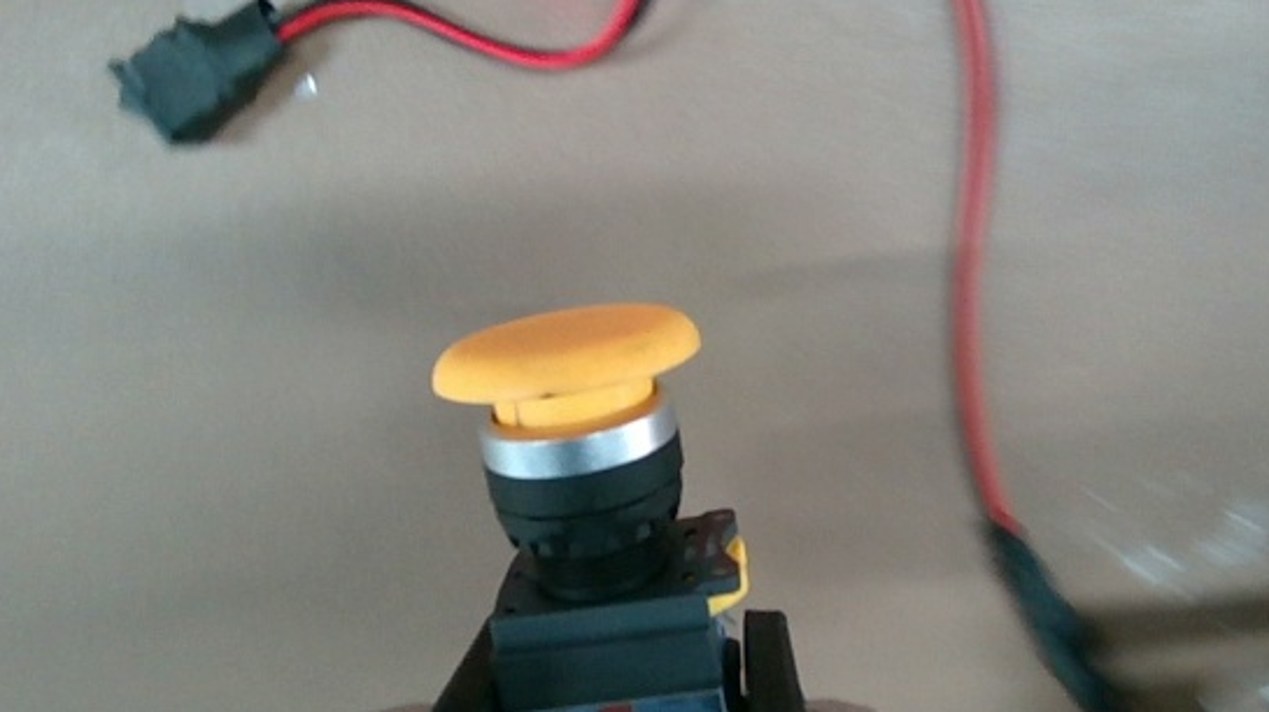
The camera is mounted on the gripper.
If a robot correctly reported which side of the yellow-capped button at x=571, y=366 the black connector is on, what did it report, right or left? left
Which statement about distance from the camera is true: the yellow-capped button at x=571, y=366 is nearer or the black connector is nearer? the yellow-capped button is nearer
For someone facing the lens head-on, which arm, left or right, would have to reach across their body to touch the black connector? left
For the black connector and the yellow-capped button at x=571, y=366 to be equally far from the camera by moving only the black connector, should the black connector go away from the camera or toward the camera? toward the camera
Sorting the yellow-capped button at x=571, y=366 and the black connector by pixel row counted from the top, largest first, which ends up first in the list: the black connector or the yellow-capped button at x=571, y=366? the yellow-capped button
